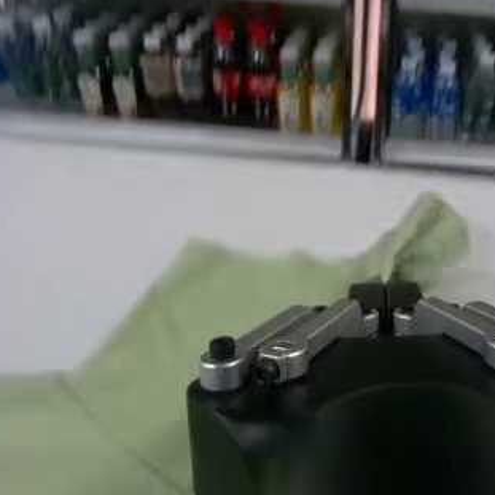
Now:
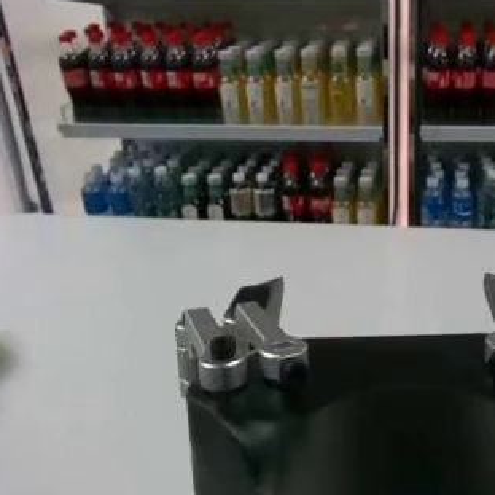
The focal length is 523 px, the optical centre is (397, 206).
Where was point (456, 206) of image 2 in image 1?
[437, 97]
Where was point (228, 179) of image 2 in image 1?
[138, 43]
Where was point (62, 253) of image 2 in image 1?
out of view
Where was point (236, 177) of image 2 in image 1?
[148, 42]
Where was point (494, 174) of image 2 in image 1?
[489, 59]
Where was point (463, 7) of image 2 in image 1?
out of view
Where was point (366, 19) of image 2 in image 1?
out of view
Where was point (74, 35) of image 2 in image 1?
out of view
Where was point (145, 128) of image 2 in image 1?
out of view
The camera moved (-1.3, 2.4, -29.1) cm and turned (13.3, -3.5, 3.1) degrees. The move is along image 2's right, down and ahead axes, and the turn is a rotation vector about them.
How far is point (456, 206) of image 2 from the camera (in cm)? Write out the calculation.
In image 1: (437, 97)
Lens distortion: small
Corrected for the turn = (437, 97) rotated by (-13.3, 3.5, -3.1) degrees = (466, 217)
Shift in y = 217 - 206 = 11 px
Pixels from centre = 217 - 206 = 11 px
Depth = (focal length · move down - pixels from centre · move ahead) / shift = (523 · 2.4 - 11 · (-29.1)) / 11 = (1255.2 - (-320.1)) / 11 = 1575.3 / 11 = 143.2 cm
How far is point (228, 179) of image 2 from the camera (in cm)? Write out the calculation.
In image 1: (138, 43)
Lens distortion: small
Corrected for the turn = (138, 43) rotated by (-13.3, 3.5, -3.1) degrees = (181, 184)
Shift in x = 181 - 228 = -47 px
Pixels from centre = 181 - 397 = -216 px
Depth = (focal length · move right - pixels from centre · move ahead) / shift = (523 · (-1.3) - (-216) · (-29.1)) / (-47) = (-679.9 - 6285.6) / (-47) = -6965.5 / (-47) = 148.2 cm
